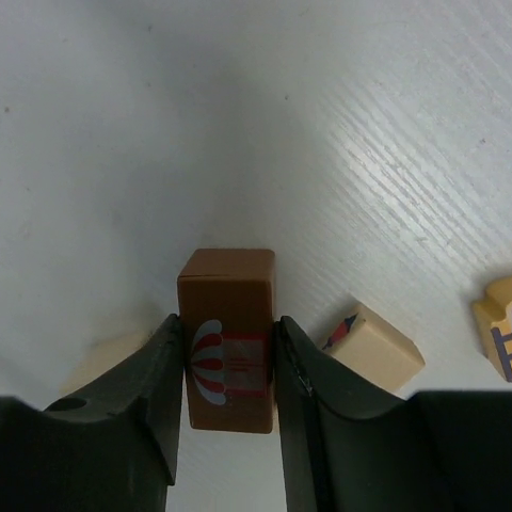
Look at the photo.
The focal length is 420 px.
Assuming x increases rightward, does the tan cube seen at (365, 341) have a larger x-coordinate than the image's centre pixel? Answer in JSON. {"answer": "yes"}
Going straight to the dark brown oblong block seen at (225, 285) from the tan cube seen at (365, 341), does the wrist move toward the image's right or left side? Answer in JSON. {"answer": "left"}
